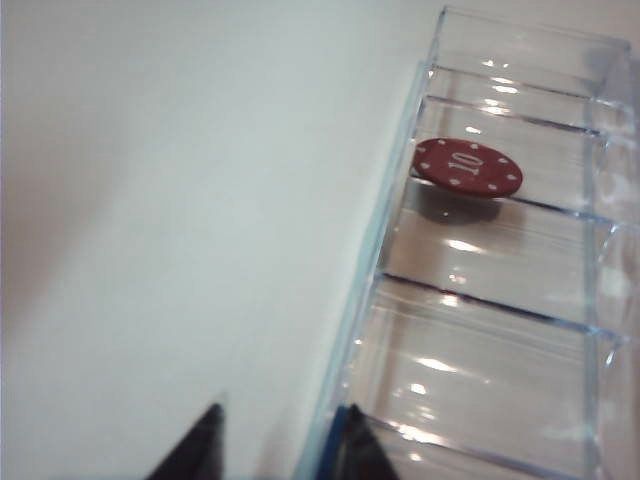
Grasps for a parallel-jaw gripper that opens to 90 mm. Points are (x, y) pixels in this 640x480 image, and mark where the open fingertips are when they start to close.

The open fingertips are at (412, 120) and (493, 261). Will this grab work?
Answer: Yes

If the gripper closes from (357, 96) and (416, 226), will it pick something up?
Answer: No

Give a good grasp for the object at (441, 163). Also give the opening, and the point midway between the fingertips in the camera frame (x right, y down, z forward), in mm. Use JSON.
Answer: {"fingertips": [[380, 154], [543, 211]], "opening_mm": 61, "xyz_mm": [48, -22, 166]}

